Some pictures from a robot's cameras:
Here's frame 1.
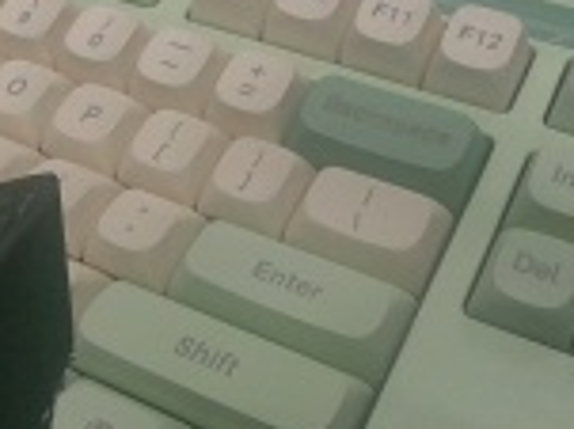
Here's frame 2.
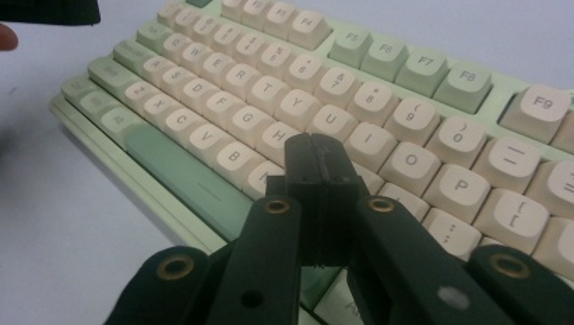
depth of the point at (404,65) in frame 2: 0.136 metres.
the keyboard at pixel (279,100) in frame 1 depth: 0.162 metres.
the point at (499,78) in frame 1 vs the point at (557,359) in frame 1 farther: The point at (499,78) in frame 1.
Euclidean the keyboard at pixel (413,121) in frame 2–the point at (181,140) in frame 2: 0.103 metres.
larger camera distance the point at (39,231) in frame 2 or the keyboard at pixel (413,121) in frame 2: The point at (39,231) in frame 2.
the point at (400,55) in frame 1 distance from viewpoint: 0.168 metres.
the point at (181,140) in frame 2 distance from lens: 0.143 metres.
